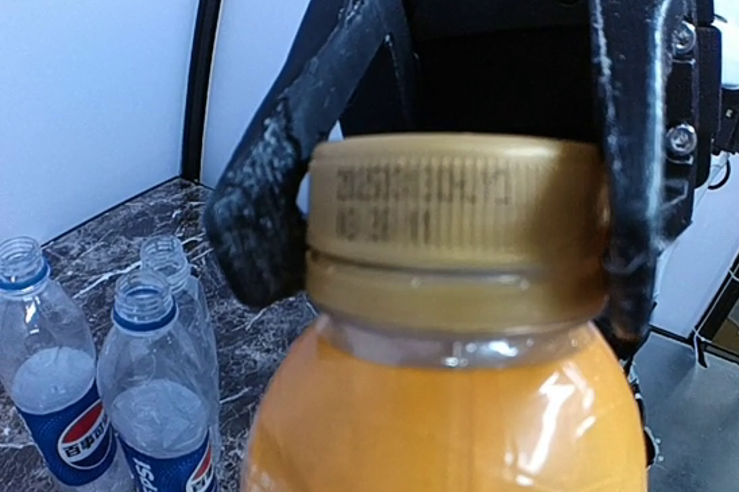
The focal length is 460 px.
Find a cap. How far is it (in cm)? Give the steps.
Position in the image: (441, 231)
Opposite edges: (455, 331), (460, 134)
Apparent span = sqrt((460 - 455)^2 + (331 - 134)^2) = 197 px
Real span ≈ 2.2 cm
Distance from the camera = focal length * real span / apparent span = 460 * 2.2 / 197 = 5.1 cm
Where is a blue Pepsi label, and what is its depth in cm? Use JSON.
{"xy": [178, 485], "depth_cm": 22.0}
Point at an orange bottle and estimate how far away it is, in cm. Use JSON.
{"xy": [448, 446], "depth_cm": 5.2}
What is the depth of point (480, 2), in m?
0.094
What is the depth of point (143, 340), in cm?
17.8
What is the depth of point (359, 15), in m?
0.080
